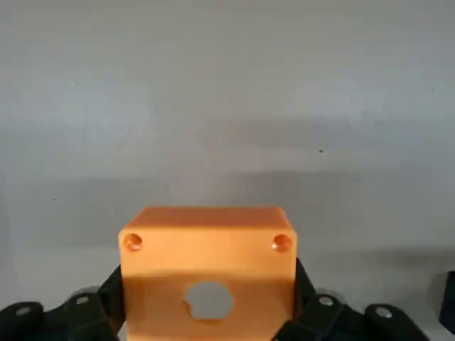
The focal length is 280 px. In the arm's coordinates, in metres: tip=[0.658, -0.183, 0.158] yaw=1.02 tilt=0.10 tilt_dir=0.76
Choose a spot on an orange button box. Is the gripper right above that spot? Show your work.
Orange button box: pixel (209, 266)
Where the gripper would land: (210, 198)
Gap right in the image ≈ -0.002 m
Gap up in the image ≈ 0.017 m (measured in the arm's xy plane; from this camera angle, the point appears below the landing spot)
Image right, in the arm's axes = (cos(yaw), sin(yaw)) = (cos(1.02), sin(1.02)) = (0.523, 0.852)
Image up, in the arm's axes = (-sin(yaw), cos(yaw)) = (-0.852, 0.523)
Move = gap right * image right + gap up * image up = -0.002 * (0.523, 0.852) + 0.017 * (-0.852, 0.523) = (-0.016, 0.007) m
New position = tip + move = (0.658, -0.183) + (-0.016, 0.007) = (0.642, -0.176) m
Distance to move = sqrt((-0.016)^2 + 0.007^2) = 0.017 m
Lined up (within 0.02 m)? 0.017 < 0.02, so yes
